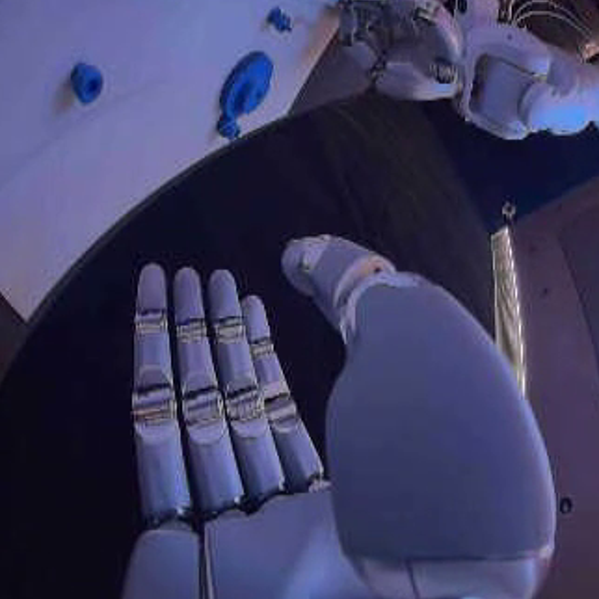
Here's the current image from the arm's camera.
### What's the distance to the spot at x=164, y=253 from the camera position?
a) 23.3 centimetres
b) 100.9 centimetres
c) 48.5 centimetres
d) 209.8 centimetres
a

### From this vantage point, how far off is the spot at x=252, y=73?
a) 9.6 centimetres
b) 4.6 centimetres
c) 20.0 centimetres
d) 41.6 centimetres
c

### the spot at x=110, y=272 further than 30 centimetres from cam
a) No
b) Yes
a

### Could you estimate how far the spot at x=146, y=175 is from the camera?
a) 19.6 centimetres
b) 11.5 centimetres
a

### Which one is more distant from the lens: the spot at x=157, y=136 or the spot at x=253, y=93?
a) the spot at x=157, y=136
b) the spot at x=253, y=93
b

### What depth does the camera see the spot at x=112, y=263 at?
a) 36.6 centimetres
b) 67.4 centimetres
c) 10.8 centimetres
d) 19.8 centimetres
d

